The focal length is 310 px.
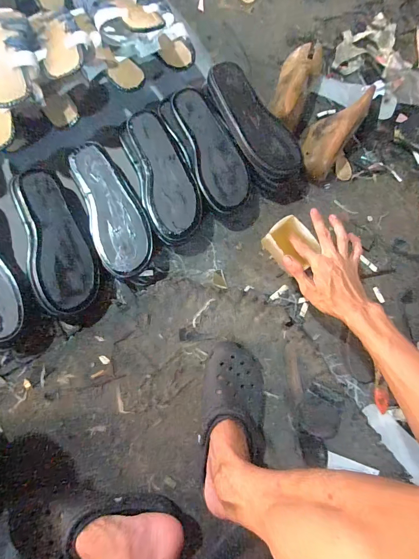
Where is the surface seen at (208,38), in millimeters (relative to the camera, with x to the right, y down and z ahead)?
(-1, -505, 648)

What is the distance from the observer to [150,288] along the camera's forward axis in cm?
55.6

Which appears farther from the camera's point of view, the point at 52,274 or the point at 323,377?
the point at 323,377

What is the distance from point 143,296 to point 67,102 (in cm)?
36.5

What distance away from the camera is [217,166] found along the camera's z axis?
1.857ft

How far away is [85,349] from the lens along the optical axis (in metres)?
0.528

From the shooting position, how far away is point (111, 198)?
21.22 inches

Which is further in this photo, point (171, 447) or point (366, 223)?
point (366, 223)

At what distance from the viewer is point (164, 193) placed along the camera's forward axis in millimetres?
558

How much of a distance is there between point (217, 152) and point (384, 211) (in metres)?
0.372

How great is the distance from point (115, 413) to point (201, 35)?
765 mm

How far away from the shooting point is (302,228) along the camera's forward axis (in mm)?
570

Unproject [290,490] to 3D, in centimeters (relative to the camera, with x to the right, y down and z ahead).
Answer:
(7.4, 19.3, 28.3)

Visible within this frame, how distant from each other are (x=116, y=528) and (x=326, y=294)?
1.496 feet

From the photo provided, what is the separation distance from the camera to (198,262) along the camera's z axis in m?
0.581

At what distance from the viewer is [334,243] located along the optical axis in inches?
20.72

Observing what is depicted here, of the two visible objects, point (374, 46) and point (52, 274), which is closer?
point (52, 274)

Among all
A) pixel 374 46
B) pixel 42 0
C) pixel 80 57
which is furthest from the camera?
pixel 374 46

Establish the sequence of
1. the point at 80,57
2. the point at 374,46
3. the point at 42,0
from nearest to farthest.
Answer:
the point at 80,57 < the point at 42,0 < the point at 374,46

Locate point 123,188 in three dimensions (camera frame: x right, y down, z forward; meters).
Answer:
(-0.151, -0.159, 0.543)

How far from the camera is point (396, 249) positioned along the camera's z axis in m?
0.640

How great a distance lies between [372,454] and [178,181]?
600 millimetres

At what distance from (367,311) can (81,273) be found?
458 mm
